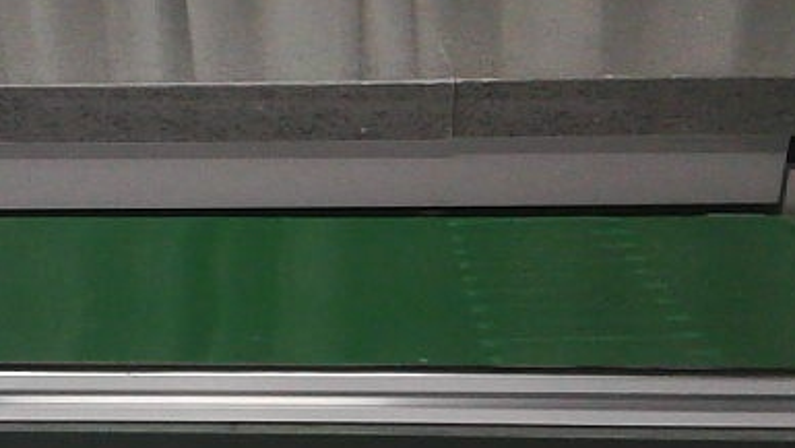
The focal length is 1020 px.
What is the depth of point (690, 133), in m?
0.660
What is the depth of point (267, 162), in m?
0.688
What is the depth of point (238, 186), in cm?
69.6
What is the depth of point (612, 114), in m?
0.644
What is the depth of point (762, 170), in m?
0.674
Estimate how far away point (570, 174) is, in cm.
67.8
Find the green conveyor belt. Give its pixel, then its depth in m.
(690, 292), 0.404 m
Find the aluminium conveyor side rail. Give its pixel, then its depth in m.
(155, 399), 0.367 m
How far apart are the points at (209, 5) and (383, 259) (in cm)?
89.6
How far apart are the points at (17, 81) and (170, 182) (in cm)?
11.8
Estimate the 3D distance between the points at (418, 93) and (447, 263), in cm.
24.0
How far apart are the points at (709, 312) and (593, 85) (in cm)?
29.2
